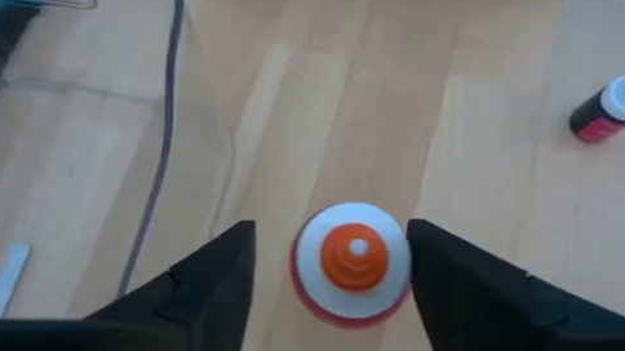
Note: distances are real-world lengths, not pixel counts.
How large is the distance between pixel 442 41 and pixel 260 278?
154mm

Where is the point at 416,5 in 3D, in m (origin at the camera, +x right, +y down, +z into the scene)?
(0.057, -0.093, 0.230)

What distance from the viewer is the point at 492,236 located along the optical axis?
7.84 inches

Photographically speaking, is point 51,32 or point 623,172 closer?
point 623,172

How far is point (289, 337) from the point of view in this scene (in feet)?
0.620

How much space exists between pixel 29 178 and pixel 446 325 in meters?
0.221

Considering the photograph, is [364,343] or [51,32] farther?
[51,32]

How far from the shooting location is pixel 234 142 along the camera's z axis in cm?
21.5

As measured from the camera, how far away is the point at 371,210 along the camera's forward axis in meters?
0.101

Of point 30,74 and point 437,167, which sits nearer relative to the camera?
point 437,167

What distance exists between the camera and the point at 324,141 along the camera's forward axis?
0.704 feet

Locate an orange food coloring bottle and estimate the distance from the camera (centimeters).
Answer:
[351,262], 9.5 centimeters

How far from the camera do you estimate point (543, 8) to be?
226 millimetres

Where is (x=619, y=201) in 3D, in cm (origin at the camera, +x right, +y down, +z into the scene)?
(14.2, 1.2, 20.2)

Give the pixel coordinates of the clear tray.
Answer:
(63,124)

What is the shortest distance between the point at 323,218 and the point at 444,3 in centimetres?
17.9

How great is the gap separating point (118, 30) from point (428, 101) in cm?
18.0

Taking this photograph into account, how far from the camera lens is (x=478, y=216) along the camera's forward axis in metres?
0.202

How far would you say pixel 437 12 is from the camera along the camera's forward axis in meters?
0.229
